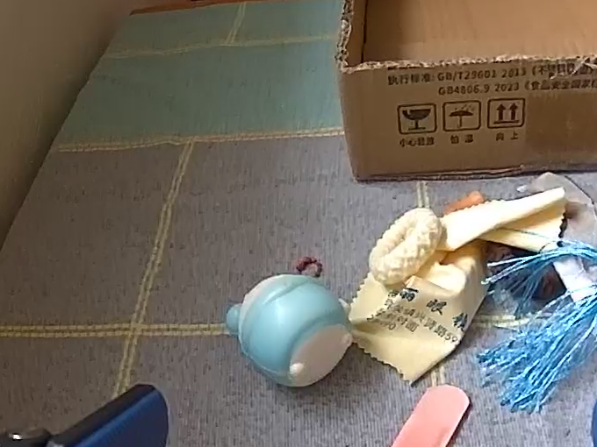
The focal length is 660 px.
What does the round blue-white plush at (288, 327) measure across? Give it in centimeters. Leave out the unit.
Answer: 4.4
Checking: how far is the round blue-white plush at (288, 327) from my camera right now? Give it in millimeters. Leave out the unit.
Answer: 259
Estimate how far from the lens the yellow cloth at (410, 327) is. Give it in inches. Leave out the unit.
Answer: 11.7
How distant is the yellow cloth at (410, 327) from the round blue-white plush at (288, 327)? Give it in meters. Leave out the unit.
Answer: 0.064
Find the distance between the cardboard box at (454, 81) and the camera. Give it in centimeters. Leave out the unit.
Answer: 33.2
